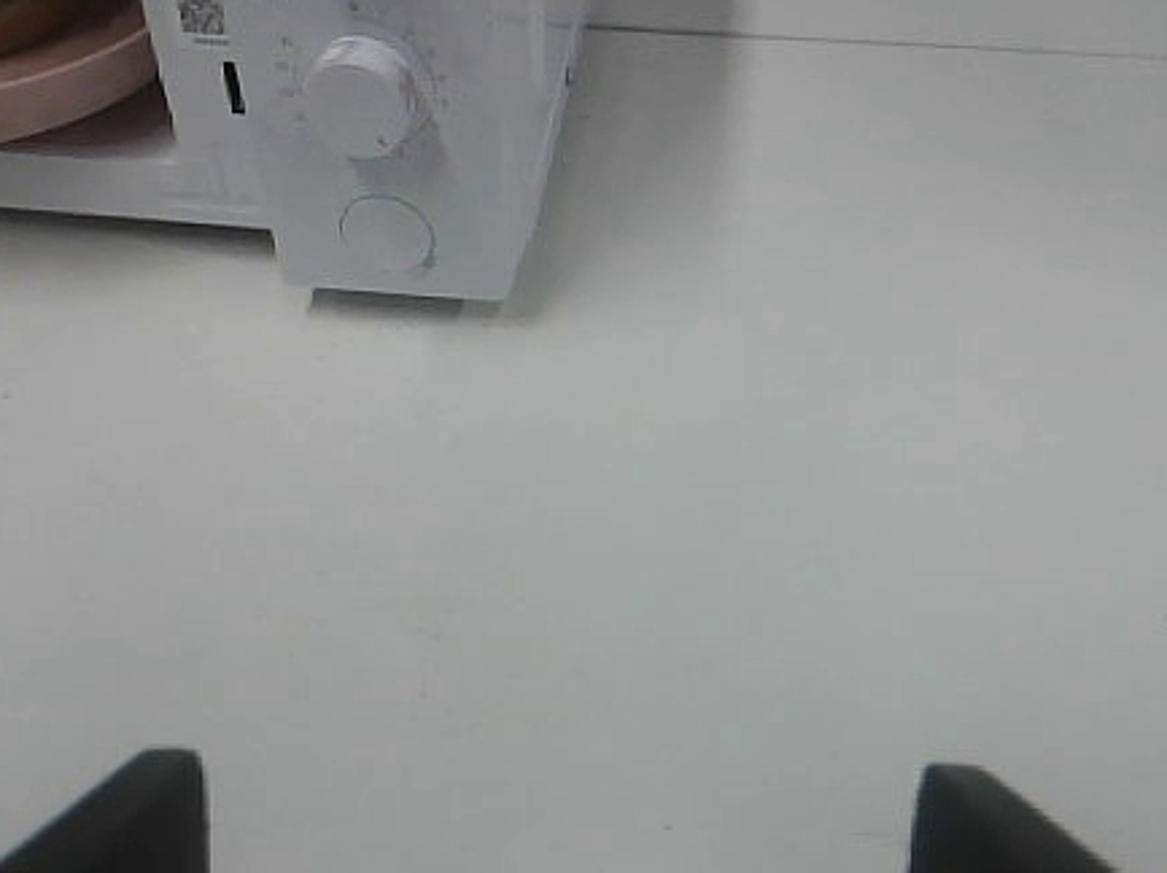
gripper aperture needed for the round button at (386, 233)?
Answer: 3.3 centimetres
